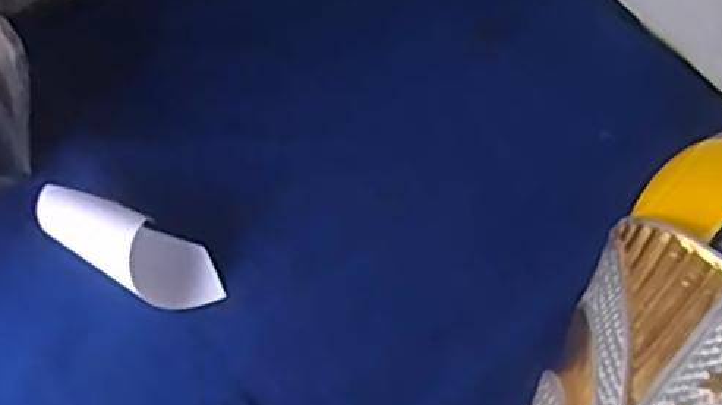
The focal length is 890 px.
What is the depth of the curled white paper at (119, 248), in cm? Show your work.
Edge pixels: (36, 201), (224, 299)
Actual span: about 13.9 cm
Apparent span = sqrt((224 - 36)^2 + (299 - 201)^2) = 212 px
Distance = focal length * actual span / apparent span = 890 * 13.9 / 212 = 58.4 cm
